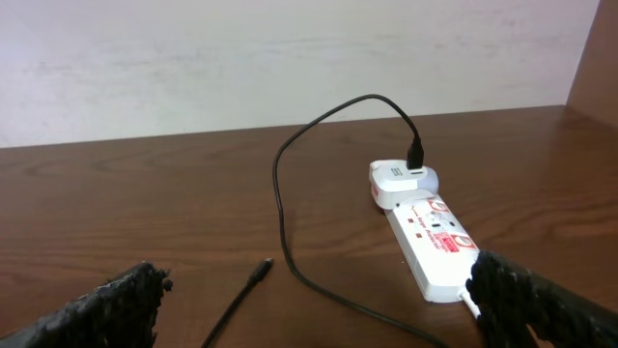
How far apart are point <179, 65> and point <196, 82> in real space, point to point?
Answer:
39mm
distance from camera to point <179, 65>?
Answer:
539mm
Point <46, 196> and point <63, 78>: which is further from the camera?
Answer:
Point <63, 78>
